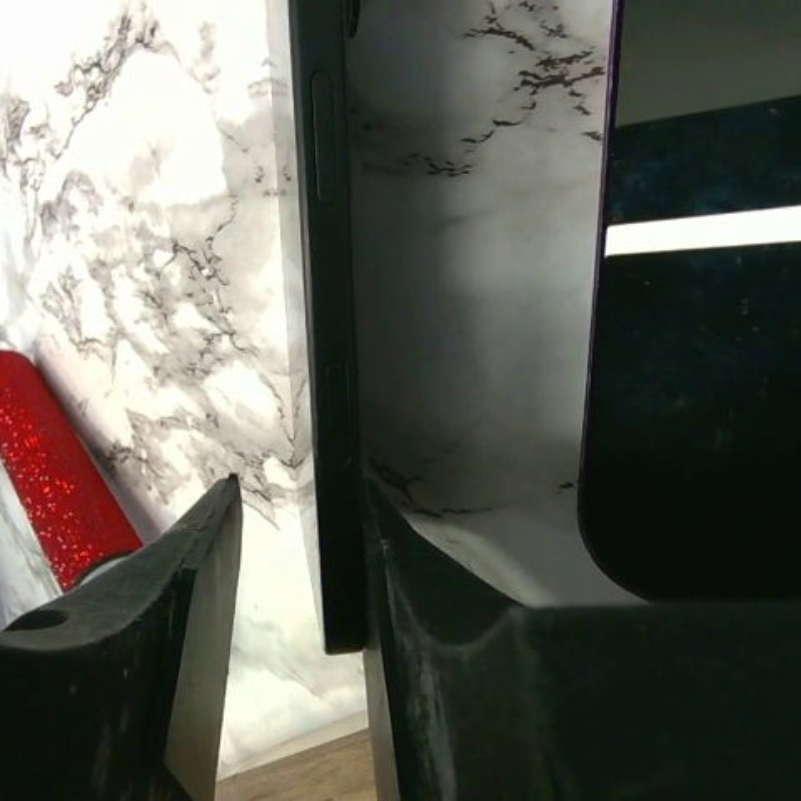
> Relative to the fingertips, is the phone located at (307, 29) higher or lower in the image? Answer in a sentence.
In the image, the phone located at (307, 29) appears higher than the fingertips.
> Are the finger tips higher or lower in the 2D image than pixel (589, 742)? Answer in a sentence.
In the 2D image, the finger tips appear higher than pixel (589, 742).
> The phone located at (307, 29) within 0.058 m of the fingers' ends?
no
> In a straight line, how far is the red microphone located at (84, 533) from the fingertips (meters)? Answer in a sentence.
The Euclidean distance from the gripper fingertips to the red microphone is 0.169 m.
